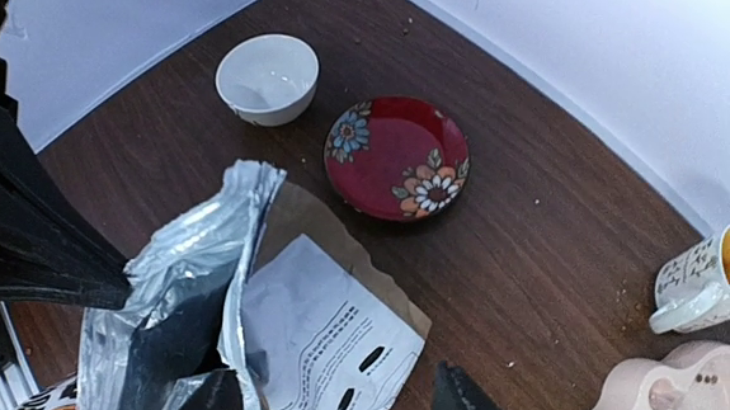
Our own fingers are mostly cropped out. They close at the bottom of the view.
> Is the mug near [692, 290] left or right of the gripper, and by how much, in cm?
It comes to 34 cm to the right.
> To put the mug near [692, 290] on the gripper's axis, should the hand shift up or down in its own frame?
You'd move down.
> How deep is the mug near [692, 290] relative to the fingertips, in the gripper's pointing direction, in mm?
Roughly 158 mm.
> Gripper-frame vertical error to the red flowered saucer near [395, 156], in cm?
It's 10 cm down.
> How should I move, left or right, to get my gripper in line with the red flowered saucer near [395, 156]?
For the red flowered saucer near [395, 156], it's right.
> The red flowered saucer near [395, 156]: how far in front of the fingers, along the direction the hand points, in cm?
37 cm or so.
